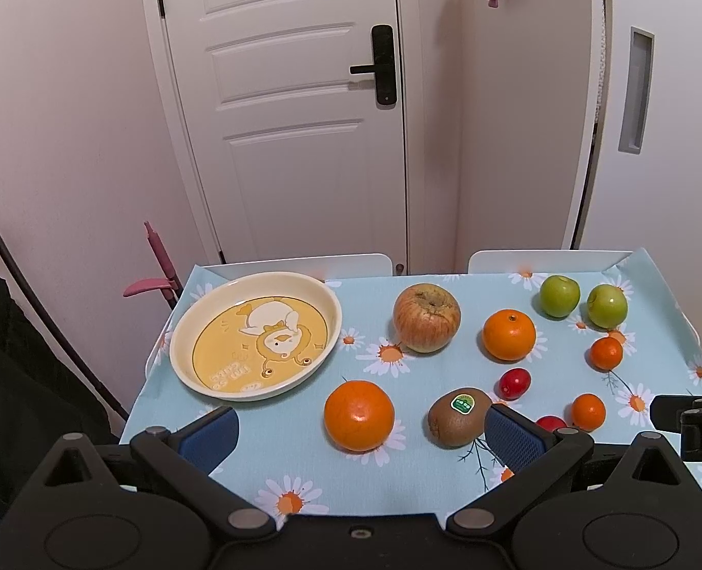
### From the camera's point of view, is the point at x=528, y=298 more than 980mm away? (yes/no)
No.

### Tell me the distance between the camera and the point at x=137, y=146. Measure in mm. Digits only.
1015

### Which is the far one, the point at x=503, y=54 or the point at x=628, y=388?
point at x=503, y=54

